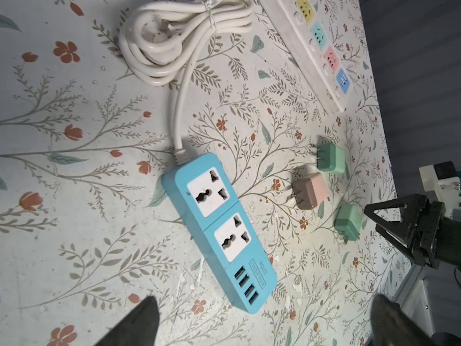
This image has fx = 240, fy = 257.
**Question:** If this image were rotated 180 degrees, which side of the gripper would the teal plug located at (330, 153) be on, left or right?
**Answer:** left

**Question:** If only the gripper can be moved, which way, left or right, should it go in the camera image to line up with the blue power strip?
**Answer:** left

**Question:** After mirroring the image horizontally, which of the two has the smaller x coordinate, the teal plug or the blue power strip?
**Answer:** the teal plug

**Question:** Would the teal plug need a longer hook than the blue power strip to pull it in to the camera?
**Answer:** yes

